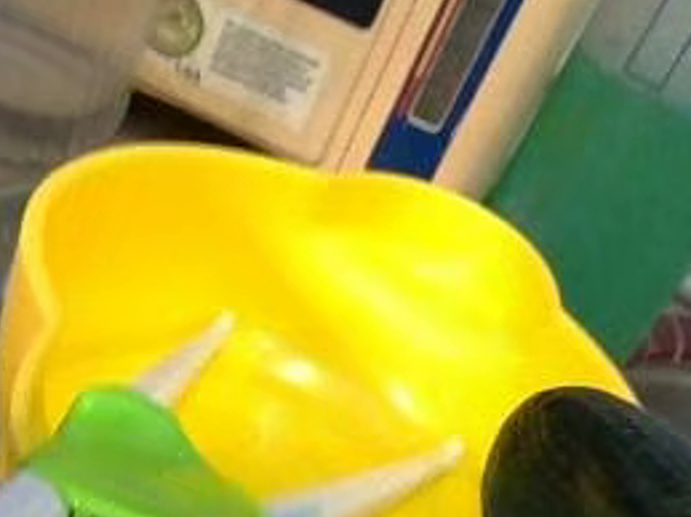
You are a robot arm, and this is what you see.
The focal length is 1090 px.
**I'm wondering how far the point at (414, 198) is from the point at (438, 57). (Unit: centimeters)**
9

**Please tell me the depth of the point at (142, 414) as seen from the camera. (Unit: centimeters)**
11

**What's the depth to the point at (572, 449) in centimeters?**
9

**So is the point at (438, 57) further from the camera than 49 centimeters, would you say?**
no

**Between the point at (142, 414) and the point at (180, 475), what's the distance in centimeters?**
1

**How far is the point at (238, 94) from where the picture was taken in centimeters?**
32

